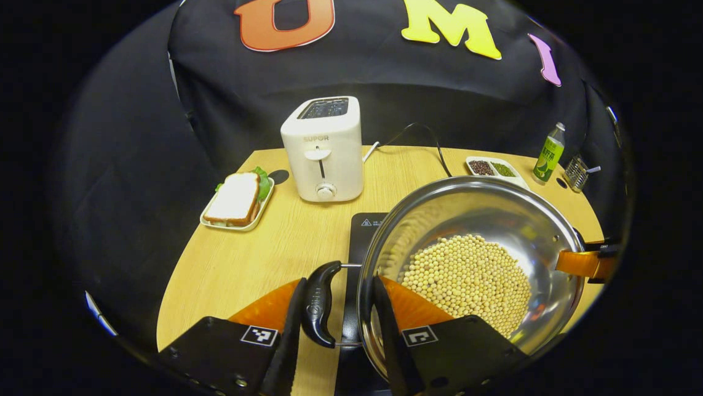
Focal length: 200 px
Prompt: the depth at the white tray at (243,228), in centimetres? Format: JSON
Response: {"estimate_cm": 28.9}

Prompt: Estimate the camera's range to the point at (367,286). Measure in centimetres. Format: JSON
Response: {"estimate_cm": 12.6}

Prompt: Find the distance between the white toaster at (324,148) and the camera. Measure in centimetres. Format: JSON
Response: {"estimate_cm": 26.6}

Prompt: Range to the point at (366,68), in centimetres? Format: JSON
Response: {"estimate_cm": 39.3}

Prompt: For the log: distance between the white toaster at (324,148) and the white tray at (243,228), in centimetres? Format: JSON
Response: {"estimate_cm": 19.8}

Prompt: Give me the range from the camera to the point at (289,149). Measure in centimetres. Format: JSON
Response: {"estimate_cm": 27.4}

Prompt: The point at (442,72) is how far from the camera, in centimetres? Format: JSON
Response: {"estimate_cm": 38.4}

